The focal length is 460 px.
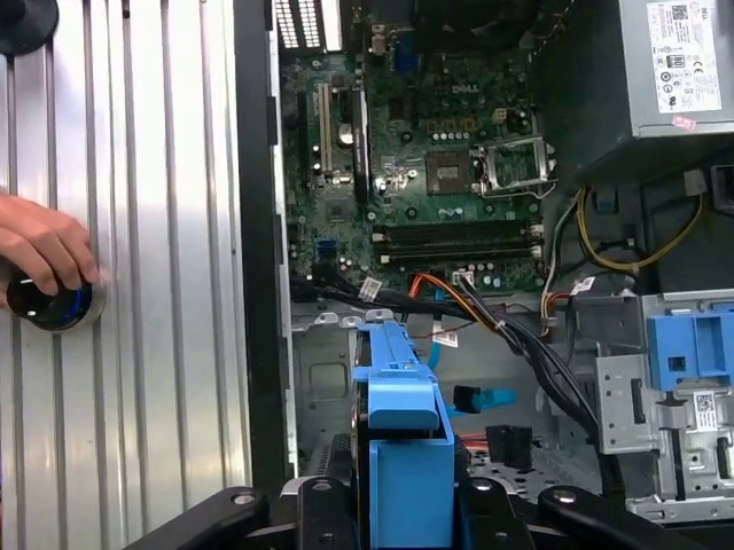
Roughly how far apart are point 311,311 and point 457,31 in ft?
0.882

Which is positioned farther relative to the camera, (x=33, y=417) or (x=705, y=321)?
(x=33, y=417)

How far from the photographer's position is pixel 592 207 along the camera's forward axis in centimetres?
44.7

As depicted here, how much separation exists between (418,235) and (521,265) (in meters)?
0.103

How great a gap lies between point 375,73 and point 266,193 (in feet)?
0.771

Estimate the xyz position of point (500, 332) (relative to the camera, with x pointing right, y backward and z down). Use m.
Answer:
(0.112, -0.373, 0.043)

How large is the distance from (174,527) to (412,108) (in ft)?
1.381

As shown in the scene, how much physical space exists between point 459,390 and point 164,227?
0.343 meters

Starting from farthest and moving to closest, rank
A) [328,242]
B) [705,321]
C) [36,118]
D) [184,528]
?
[36,118] > [328,242] > [705,321] > [184,528]

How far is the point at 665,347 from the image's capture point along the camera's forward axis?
27.7cm

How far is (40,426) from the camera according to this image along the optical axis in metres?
0.438

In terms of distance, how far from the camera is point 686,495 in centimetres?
27.9

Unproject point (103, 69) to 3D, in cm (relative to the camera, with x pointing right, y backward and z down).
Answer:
(-26.9, -46.5, -21.8)

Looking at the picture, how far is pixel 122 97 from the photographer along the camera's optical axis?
18.24 inches

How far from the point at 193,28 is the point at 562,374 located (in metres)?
0.485

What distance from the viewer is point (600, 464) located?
31.0 centimetres

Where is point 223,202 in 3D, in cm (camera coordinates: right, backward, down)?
(-14.2, -45.6, -7.8)

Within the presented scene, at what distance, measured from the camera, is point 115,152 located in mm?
459

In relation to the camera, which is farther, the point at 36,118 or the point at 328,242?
the point at 36,118

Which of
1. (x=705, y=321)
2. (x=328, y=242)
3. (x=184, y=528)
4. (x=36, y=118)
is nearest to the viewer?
(x=184, y=528)

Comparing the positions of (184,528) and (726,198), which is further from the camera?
(726,198)

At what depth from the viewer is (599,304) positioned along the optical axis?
338 millimetres

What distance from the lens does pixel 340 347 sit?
441mm
